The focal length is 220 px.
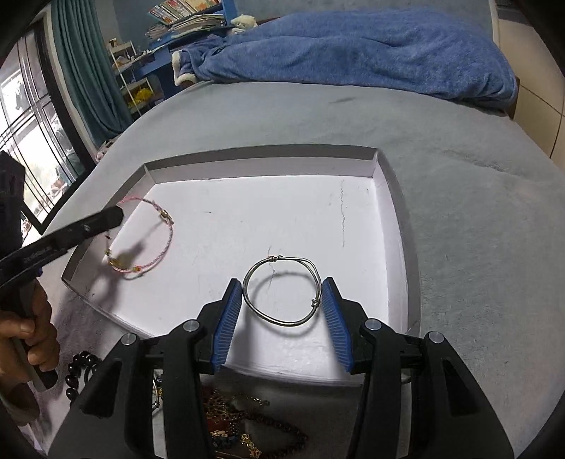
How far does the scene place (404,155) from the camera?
0.233m

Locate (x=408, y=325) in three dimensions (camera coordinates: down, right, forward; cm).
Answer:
(4.9, 6.7, 9.1)

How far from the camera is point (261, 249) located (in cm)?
16.9

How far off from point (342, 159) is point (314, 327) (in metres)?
0.153

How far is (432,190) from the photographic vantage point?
18.6 cm

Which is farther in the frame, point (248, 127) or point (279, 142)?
point (248, 127)

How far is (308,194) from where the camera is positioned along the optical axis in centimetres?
19.9

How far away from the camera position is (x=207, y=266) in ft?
0.547

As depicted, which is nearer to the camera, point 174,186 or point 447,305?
point 447,305

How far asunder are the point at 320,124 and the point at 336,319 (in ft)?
1.031

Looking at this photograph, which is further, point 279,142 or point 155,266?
point 279,142

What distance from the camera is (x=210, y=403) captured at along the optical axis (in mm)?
99

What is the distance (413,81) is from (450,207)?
23.82 inches

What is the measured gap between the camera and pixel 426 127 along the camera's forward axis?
28.6 cm

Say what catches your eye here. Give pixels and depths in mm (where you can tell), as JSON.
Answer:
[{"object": "blue blanket", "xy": [353, 53], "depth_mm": 509}, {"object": "shallow white tray", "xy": [388, 176], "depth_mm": 160}, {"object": "dark bead bracelet", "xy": [79, 370]}, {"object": "pink cord bracelet", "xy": [155, 240]}, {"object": "silver wire bangle", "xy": [282, 289]}]

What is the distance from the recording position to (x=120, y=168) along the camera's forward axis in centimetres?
35.9

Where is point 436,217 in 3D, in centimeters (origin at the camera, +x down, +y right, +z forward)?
(-1.3, 14.6, 16.4)

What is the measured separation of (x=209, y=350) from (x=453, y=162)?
13.03 inches
